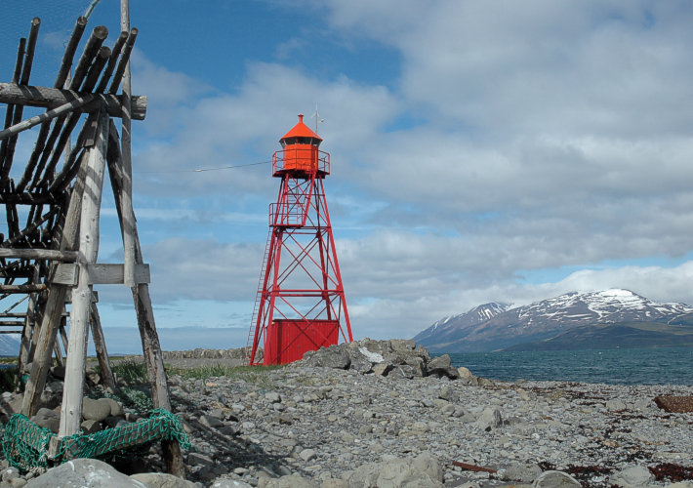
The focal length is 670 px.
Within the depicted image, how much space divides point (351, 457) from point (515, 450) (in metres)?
4.05

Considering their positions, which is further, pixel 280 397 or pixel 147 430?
pixel 280 397

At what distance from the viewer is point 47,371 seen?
10.5 meters

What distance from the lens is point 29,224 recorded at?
14555 mm

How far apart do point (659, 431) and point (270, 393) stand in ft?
36.2

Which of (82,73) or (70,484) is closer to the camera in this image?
(70,484)

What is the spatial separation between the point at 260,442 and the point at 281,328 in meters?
18.4

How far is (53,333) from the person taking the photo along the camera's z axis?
399 inches

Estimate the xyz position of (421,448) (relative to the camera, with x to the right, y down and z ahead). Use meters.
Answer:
(1.67, 4.58, 14.89)

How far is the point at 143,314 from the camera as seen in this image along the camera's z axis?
34.5 feet

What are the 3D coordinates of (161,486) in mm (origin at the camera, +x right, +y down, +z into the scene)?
(-2402, 3149, 8641)

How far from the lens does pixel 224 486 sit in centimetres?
944

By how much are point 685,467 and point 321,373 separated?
12.7 metres

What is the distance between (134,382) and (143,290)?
20.2 ft

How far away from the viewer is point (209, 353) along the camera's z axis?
169 ft

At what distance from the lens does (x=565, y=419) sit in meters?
20.4

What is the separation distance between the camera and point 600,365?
78.1 meters

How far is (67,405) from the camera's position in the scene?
9242 millimetres

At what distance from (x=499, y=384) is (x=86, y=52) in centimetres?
2786

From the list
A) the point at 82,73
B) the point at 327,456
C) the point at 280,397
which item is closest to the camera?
the point at 82,73

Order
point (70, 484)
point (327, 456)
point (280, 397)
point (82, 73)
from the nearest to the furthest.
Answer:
point (70, 484) → point (82, 73) → point (327, 456) → point (280, 397)

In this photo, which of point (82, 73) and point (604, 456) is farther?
point (604, 456)

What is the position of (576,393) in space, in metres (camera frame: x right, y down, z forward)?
(10.17, 6.63, 29.44)
